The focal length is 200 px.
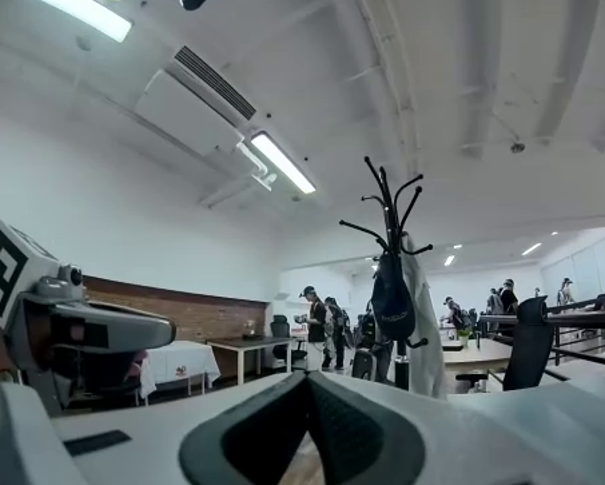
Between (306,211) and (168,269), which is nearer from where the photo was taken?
(168,269)

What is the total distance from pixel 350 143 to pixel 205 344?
368.3 centimetres

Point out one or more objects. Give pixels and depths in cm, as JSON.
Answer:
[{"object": "white garment", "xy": [424, 325], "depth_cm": 65.3}]

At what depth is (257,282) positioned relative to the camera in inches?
147.97

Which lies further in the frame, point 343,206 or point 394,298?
point 343,206

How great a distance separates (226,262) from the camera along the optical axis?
3.290 meters

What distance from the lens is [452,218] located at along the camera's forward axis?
2.955 meters

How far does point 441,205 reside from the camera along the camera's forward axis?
3.094 meters

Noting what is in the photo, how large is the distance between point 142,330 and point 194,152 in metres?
2.936

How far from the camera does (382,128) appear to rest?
2.448m

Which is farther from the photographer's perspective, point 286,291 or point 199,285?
point 286,291

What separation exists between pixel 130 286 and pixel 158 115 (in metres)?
1.970

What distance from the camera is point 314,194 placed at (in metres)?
3.650

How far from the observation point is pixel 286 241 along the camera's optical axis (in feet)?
14.280

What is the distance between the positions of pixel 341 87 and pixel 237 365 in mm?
4278

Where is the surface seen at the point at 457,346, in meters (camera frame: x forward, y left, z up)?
(1.524, -1.552, -0.984)

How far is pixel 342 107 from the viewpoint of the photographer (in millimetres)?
2245

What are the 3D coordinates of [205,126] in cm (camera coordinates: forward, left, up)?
(177.4, 93.9, 115.8)
